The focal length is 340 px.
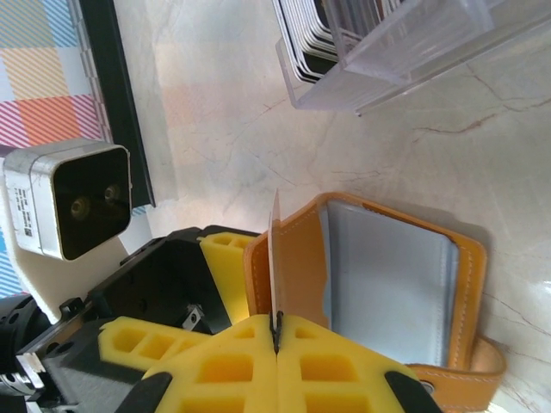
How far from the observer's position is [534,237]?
0.105 m

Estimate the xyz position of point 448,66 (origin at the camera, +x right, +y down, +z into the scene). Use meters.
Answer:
(0.060, -0.048, 0.113)

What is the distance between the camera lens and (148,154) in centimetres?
53.6

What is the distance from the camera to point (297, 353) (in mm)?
70

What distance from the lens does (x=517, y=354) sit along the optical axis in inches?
4.70

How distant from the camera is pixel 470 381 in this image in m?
0.116

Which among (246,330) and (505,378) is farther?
(505,378)

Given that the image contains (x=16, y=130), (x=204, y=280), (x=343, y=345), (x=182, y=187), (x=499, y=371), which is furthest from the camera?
(x=16, y=130)

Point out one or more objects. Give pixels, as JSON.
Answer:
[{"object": "clear card rack", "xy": [405, 52]}]

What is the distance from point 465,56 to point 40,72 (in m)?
0.734

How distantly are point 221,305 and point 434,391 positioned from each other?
0.370ft

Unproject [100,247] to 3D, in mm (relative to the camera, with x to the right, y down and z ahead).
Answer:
(-83, 19, 163)

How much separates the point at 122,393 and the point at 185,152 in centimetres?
30.4

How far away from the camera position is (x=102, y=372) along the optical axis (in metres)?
0.103

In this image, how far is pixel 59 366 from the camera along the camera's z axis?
11.0cm

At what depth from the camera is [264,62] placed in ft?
0.663

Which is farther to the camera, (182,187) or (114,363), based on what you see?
(182,187)

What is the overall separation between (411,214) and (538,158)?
0.051 metres
